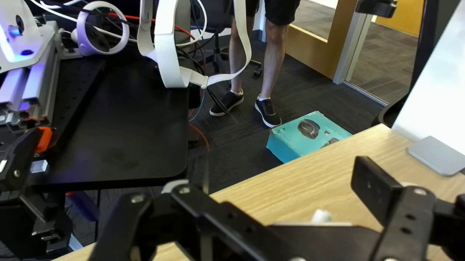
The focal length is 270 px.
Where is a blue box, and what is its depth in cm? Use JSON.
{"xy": [309, 133], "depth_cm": 63.6}
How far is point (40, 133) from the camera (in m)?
0.317
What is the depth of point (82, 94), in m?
0.407
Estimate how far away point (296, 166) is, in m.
0.337
